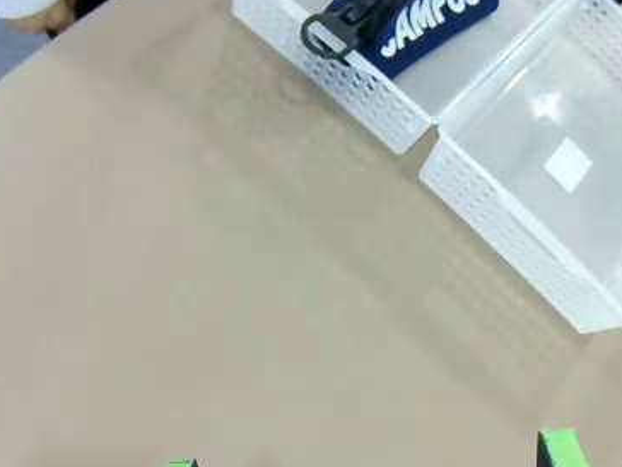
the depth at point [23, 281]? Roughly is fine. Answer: 40 centimetres.
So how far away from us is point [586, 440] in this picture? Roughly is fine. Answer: 45 centimetres from the camera.
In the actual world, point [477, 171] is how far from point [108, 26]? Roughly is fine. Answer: Roughly 33 centimetres in a straight line.
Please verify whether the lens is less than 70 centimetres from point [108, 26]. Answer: Yes
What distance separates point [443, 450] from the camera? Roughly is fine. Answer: 42 centimetres or so.
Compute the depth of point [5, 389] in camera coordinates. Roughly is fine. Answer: About 37 centimetres from the camera.
